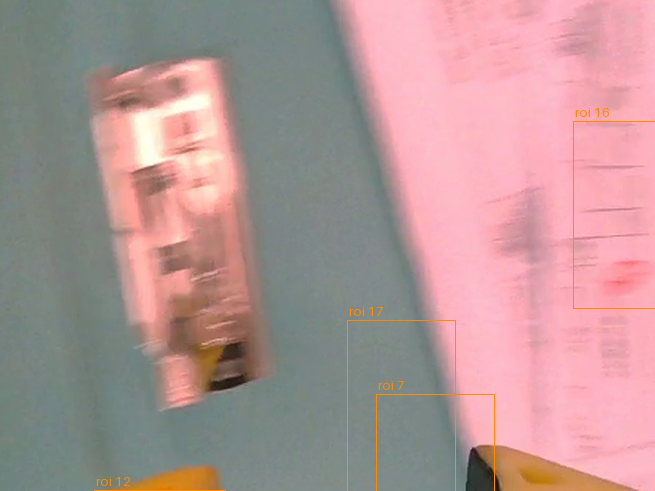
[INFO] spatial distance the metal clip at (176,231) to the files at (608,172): 15.4 centimeters
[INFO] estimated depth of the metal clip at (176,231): 17.5 centimeters
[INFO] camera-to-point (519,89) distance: 20.2 centimeters
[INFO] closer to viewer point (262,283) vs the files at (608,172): Point (262,283)
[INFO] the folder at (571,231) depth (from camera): 20.7 centimeters
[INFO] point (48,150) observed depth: 16.8 centimeters
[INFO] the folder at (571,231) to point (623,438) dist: 8.1 centimeters
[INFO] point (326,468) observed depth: 18.6 centimeters
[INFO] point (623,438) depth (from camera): 21.3 centimeters
